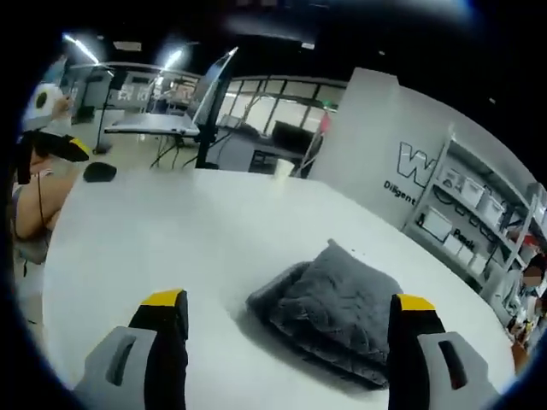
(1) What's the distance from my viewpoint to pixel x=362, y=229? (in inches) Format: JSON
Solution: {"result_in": 24.2}
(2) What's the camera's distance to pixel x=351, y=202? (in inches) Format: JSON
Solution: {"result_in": 36.8}
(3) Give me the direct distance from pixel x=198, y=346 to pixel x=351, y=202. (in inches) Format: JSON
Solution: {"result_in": 37.1}
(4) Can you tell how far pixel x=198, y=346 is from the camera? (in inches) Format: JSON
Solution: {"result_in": 4.9}
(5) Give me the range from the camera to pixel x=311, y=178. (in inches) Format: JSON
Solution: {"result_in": 111.7}
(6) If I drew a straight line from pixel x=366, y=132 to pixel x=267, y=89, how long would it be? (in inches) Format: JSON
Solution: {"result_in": 122.2}
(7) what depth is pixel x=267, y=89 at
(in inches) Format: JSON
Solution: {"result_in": 154.3}
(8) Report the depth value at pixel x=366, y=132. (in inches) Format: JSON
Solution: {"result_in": 88.8}
